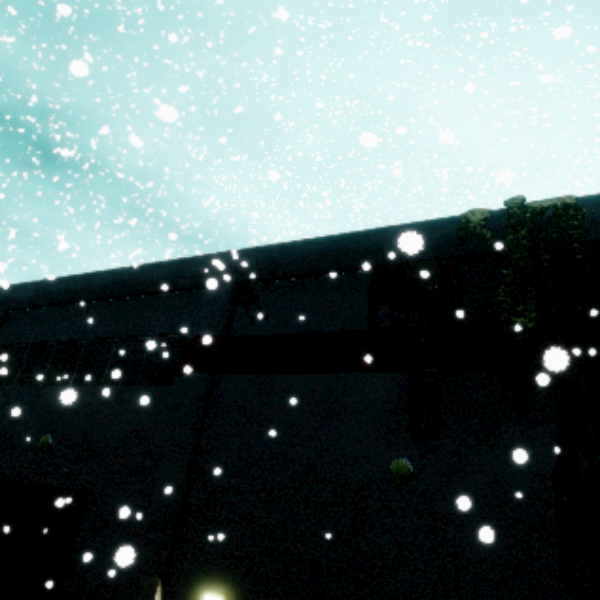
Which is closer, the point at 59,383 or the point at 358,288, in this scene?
the point at 358,288

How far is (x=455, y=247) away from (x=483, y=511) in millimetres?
5172

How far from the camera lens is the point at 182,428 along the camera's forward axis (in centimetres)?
1562

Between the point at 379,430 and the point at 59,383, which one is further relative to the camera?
the point at 59,383

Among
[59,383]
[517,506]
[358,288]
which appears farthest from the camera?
[59,383]

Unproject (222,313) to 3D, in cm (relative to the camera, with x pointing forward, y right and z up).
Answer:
(1636, -201, -26)

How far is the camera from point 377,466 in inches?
492

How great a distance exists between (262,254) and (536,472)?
8.65 meters

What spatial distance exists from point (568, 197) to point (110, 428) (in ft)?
43.1

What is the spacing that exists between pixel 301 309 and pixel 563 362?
38.1ft

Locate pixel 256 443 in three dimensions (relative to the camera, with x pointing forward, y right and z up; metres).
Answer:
(14.42, -0.94, -3.14)

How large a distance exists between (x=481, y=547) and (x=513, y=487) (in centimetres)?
113

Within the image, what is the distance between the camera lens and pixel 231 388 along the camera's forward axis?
50.7 feet

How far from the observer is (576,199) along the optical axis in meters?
11.7

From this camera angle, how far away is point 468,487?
11311 millimetres

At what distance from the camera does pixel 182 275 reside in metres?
17.9

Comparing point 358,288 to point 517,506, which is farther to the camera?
point 358,288

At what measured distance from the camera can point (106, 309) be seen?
1974 centimetres

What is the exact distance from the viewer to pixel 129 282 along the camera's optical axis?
19.3m

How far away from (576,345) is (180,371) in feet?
32.9

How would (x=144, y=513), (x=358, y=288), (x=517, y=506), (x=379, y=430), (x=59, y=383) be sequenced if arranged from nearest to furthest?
1. (x=517, y=506)
2. (x=379, y=430)
3. (x=358, y=288)
4. (x=144, y=513)
5. (x=59, y=383)

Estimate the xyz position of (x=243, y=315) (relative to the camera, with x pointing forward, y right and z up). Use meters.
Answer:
(16.19, -1.45, -0.31)

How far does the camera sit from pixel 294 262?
15.6 metres
